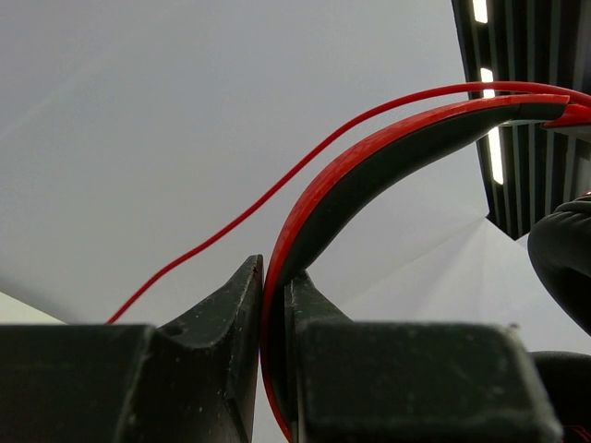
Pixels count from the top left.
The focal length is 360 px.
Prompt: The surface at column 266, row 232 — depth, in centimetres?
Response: Around 79.2cm.

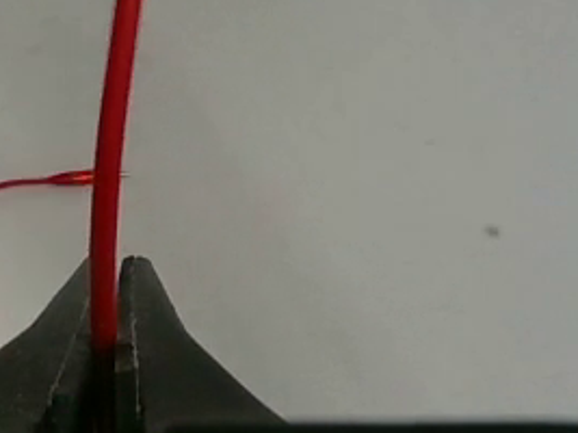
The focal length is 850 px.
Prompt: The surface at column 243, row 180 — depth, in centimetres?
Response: Around 42.8cm.

